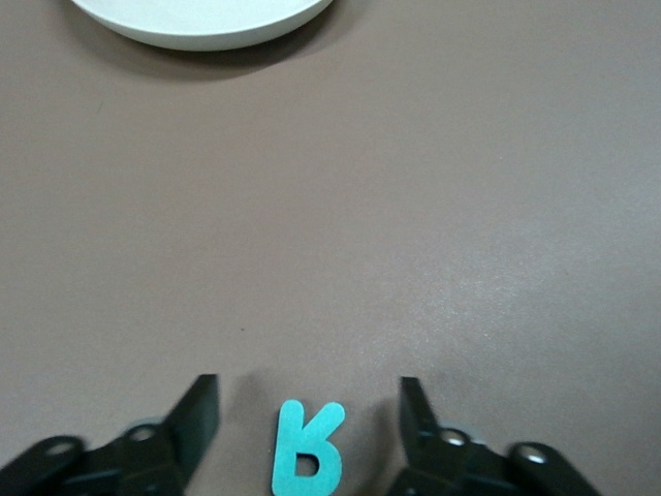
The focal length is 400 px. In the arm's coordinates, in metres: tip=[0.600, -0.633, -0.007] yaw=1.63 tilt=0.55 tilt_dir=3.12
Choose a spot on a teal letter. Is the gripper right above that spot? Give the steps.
Teal letter: pixel (296, 439)
Going straight down, the gripper lands at: (308, 403)
Error right in the picture ~ -0.004 m
Error up in the picture ~ -0.014 m
Picture right, in the arm's axes = (cos(yaw), sin(yaw)) = (cos(1.63), sin(1.63)) = (-0.059, 0.998)
Picture up, in the arm's axes = (-sin(yaw), cos(yaw)) = (-0.998, -0.059)
Move = error right * picture right + error up * picture up = -0.004 * (-0.059, 0.998) + (-0.014) * (-0.998, -0.059) = (0.014, -0.003) m
New position = tip + move = (0.600, -0.633) + (0.014, -0.003) = (0.614, -0.636) m
Distance to move = sqrt(0.014**2 + (-0.003)**2) = 0.014 m
Lined up (within 0.02 m)? 0.014 < 0.02, so yes
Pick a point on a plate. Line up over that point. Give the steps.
Plate: pixel (155, 18)
Going straight down, the gripper lands at: (308, 403)
Error right in the picture ~ -0.103 m
Error up in the picture ~ 0.236 m
Picture right, in the arm's axes = (cos(yaw), sin(yaw)) = (cos(1.63), sin(1.63)) = (-0.059, 0.998)
Picture up, in the arm's axes = (-sin(yaw), cos(yaw)) = (-0.998, -0.059)
Move = error right * picture right + error up * picture up = -0.103 * (-0.059, 0.998) + 0.236 * (-0.998, -0.059) = (-0.229, -0.117) m
New position = tip + move = (0.600, -0.633) + (-0.229, -0.117) = (0.371, -0.750) m
Distance to move = sqrt((-0.229)**2 + (-0.117)**2) = 0.257 m
Lined up already (within 0.02 m)? 0.257 >= 0.02, so no
